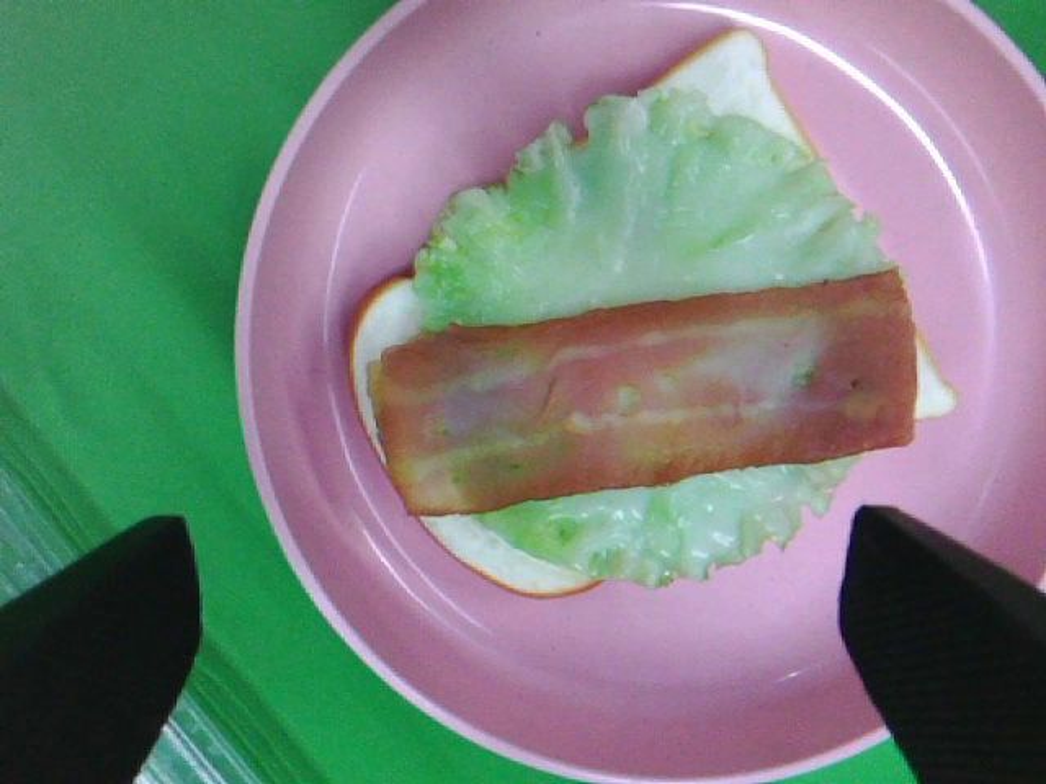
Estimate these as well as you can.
Operator: Judging by the image, how wide do you think the bacon strip is? Tell me briefly.
Robot: 4.1 cm
Operator: Measure the bacon strip for me, longest side. Tell me briefly.
Robot: Somewhere around 12.4 cm.
Operator: How far away from the viewer does the bacon strip sit? Tell me briefly.
Robot: About 18.0 cm from the camera.
